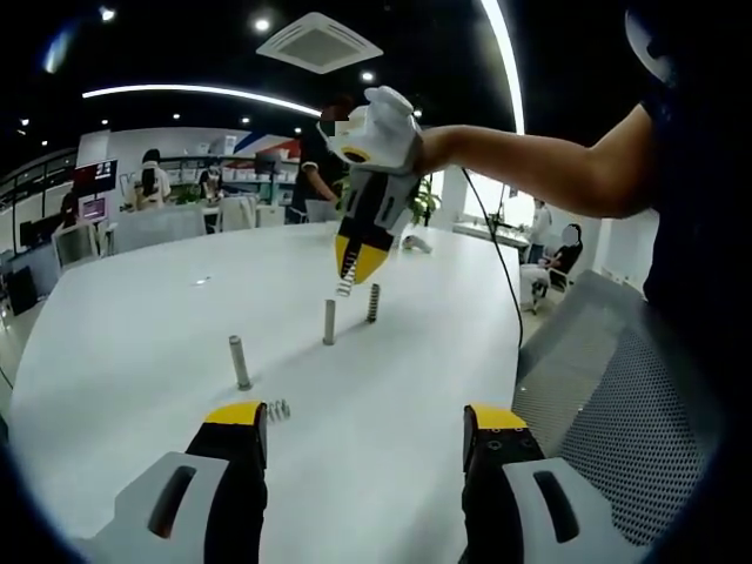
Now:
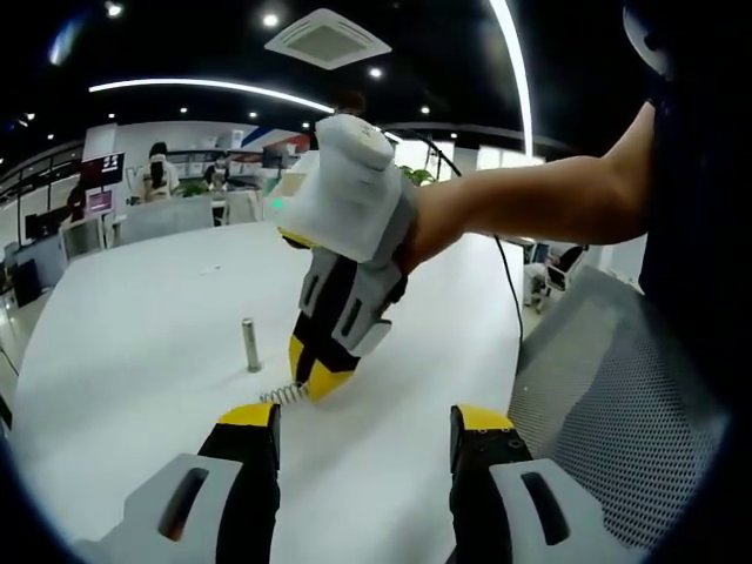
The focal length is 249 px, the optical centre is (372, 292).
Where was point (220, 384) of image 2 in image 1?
[212, 402]
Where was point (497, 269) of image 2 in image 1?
[495, 271]
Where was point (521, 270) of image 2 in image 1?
[517, 272]
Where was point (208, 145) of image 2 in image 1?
[201, 151]
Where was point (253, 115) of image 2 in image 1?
[245, 121]
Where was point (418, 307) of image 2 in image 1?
[415, 315]
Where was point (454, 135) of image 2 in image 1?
hidden
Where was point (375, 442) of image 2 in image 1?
[372, 461]
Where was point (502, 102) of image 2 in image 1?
[493, 103]
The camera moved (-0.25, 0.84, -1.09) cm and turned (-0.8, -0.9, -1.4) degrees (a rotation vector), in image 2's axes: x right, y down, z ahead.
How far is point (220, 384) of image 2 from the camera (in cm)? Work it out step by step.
Same point in image 1: (212, 402)
Lens distortion: too large to triangulate
Depth ≈ 20.0 cm
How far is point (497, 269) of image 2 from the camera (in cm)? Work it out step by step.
Same point in image 1: (495, 271)
Lens distortion: too large to triangulate
Depth ≈ 79.4 cm
